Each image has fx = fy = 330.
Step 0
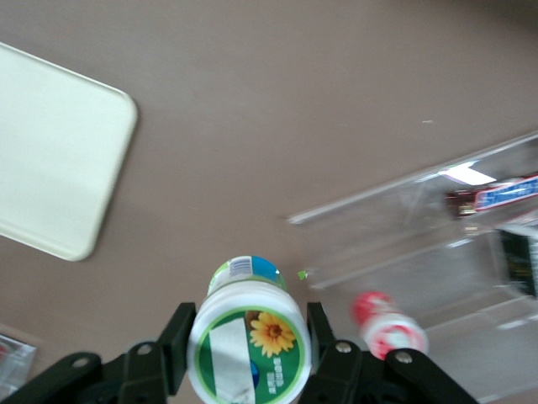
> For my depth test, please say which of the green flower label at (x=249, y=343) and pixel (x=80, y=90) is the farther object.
Pixel (x=80, y=90), I'd say.
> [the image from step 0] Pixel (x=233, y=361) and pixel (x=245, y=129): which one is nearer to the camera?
I'd say pixel (x=233, y=361).
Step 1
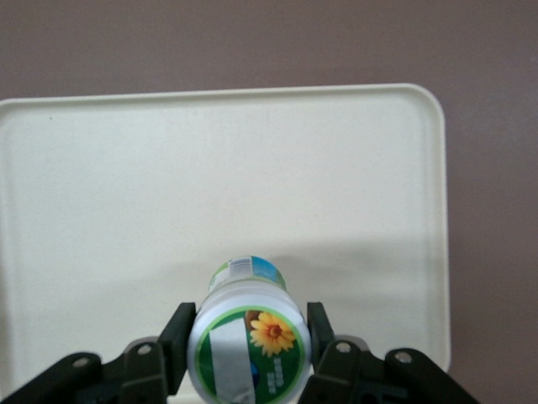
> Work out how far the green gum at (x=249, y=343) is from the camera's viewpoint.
I'd estimate 133 millimeters.
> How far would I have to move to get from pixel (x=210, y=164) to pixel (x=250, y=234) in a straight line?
Close to 68 millimeters.
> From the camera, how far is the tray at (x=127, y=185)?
The camera is 273 millimeters from the tray at (x=127, y=185).
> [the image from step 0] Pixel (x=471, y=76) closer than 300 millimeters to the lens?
No.
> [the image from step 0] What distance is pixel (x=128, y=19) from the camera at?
Maybe 461 millimeters.
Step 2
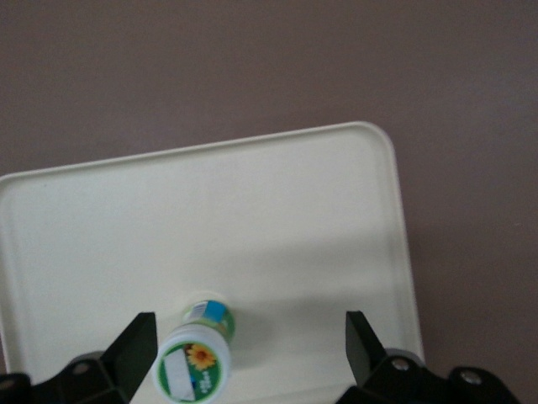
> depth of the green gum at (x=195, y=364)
210 millimeters, roughly.
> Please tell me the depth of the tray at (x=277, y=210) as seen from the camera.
Maybe 314 millimeters.
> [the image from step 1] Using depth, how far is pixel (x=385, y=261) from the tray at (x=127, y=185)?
Close to 233 millimeters.
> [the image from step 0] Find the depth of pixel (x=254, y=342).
Its depth is about 135 millimeters.
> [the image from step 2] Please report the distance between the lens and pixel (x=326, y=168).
Around 315 millimeters.
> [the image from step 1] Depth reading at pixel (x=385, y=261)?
About 286 millimeters.
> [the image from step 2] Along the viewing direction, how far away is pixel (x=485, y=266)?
Roughly 325 millimeters from the viewpoint.
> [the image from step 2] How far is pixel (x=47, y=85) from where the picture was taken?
It's about 306 millimeters away.
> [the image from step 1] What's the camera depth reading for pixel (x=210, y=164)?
It's about 276 millimeters away.
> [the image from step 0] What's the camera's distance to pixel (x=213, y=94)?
Roughly 468 millimeters from the viewpoint.
